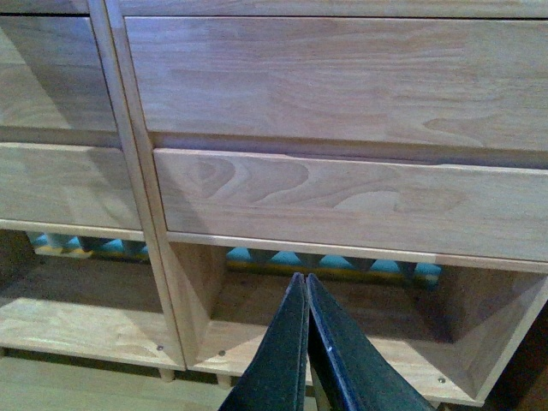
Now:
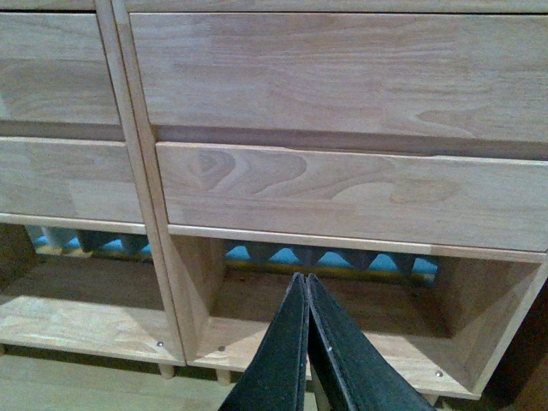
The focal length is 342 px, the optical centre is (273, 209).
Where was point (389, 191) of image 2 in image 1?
[393, 200]
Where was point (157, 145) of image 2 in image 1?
[155, 152]
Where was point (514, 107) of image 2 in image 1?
[524, 115]
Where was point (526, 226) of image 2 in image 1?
[534, 236]
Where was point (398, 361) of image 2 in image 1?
[400, 367]
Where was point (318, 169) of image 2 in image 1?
[321, 177]
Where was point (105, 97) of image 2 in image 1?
[101, 103]
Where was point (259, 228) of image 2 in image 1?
[260, 236]
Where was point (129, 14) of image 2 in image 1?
[124, 18]
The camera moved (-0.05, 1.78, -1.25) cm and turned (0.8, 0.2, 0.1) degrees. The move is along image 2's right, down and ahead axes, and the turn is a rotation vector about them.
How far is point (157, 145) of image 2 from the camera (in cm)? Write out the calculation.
Match in image 1: (155, 152)
Lens distortion: small
Without the rotation = (155, 152) rotated by (-0.8, -0.2, -0.1) degrees = (154, 157)
Shift in y = 157 - 145 = 12 px
Pixels from centre = 157 - 209 = -52 px
Depth = (focal length * move down - pixels from centre * move ahead) / shift = (342 * 1.78 - (-52) * (-1.25)) / 12 = (608.76 - 65) / 12 = 543.76 / 12 = 45.3 cm
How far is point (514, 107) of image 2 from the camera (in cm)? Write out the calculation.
Match in image 1: (524, 115)
Lens distortion: small
Without the rotation = (524, 115) rotated by (-0.8, -0.2, -0.1) degrees = (521, 120)
Shift in y = 120 - 107 = 13 px
Pixels from centre = 120 - 209 = -89 px
Depth = (focal length * move down - pixels from centre * move ahead) / shift = (342 * 1.78 - (-89) * (-1.25)) / 13 = (608.76 - 111.25) / 13 = 497.51 / 13 = 38.3 cm
